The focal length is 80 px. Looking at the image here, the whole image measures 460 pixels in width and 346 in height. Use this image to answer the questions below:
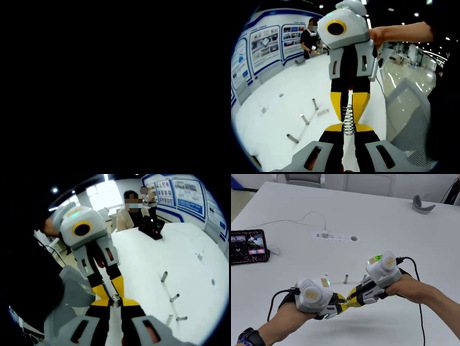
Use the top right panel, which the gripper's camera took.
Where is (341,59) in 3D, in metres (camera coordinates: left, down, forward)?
(0.009, -0.046, 0.118)

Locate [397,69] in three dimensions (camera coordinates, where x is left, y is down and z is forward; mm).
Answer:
(-2638, -960, 3250)

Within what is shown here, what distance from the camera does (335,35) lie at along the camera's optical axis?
0.090m

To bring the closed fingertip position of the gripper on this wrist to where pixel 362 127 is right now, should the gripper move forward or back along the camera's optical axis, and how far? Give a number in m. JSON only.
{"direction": "back", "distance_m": 0.027}

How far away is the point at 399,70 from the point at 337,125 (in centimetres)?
424.8

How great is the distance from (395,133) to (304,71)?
0.842 metres

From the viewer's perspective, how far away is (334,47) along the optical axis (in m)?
0.119

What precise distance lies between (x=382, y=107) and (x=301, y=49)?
8.901ft

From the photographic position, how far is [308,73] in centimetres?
62.3

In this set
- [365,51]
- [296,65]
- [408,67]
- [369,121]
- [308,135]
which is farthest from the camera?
[408,67]

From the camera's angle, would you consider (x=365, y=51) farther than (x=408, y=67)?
No

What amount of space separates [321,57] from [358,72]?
1.351m

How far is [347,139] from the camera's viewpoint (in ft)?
0.653

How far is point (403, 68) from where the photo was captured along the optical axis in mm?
3580

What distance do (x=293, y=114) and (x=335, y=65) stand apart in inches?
11.65

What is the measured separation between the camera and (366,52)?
10.1 centimetres

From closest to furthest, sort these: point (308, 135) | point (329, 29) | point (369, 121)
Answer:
point (329, 29), point (308, 135), point (369, 121)

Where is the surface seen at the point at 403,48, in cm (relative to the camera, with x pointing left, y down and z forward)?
(-440.1, -304.4, 408.7)

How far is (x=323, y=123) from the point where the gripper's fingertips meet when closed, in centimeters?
17.4

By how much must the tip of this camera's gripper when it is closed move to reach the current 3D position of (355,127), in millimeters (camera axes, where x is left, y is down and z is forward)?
(-9, -5, -24)

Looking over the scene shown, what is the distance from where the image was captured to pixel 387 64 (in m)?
3.750

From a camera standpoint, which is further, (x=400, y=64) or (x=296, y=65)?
(x=400, y=64)

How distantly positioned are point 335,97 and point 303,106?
10.94 inches

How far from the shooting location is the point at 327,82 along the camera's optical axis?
486mm

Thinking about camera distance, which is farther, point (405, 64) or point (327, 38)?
point (405, 64)

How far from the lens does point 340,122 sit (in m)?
0.254

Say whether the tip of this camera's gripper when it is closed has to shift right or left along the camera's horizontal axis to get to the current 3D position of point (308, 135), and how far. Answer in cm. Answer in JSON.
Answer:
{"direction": "left", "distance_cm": 13.5}
